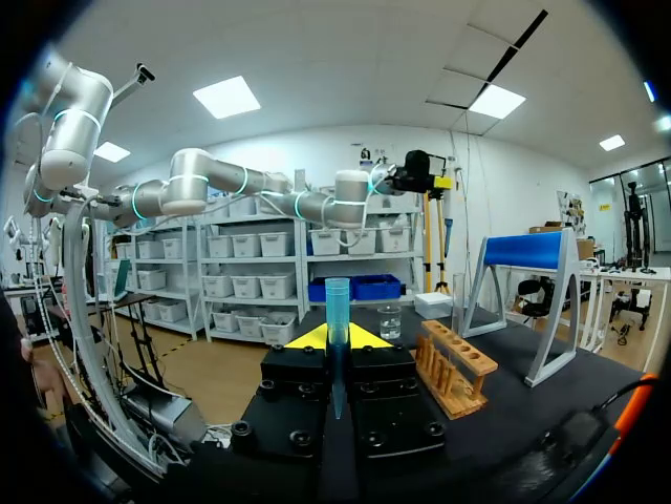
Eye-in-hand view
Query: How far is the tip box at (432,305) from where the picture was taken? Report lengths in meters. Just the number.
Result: 0.69
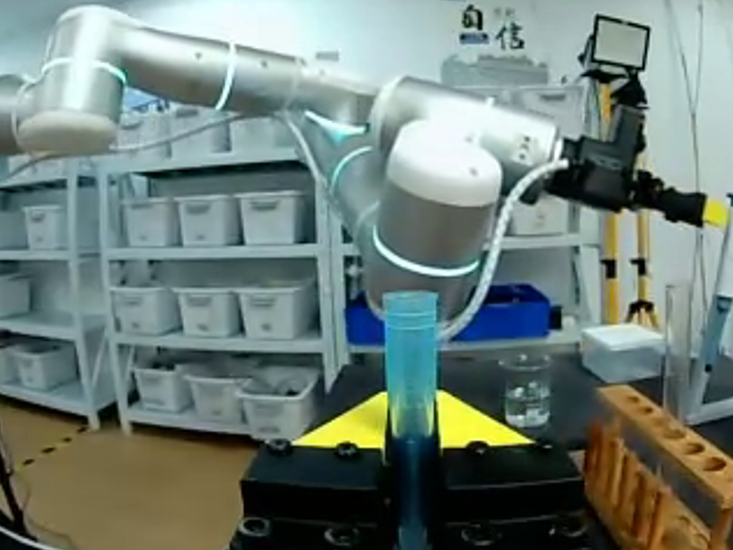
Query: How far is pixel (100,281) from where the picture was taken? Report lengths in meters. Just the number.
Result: 2.75
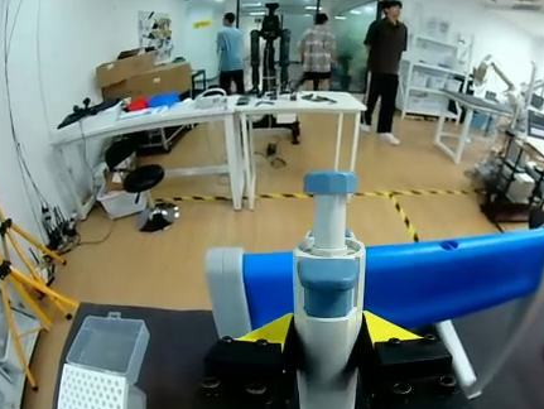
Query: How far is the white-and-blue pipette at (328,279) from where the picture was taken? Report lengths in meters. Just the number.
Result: 0.08
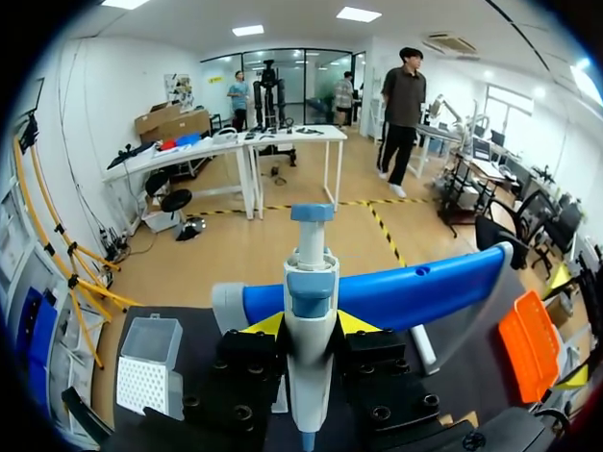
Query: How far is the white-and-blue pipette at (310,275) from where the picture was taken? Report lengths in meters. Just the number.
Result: 0.08
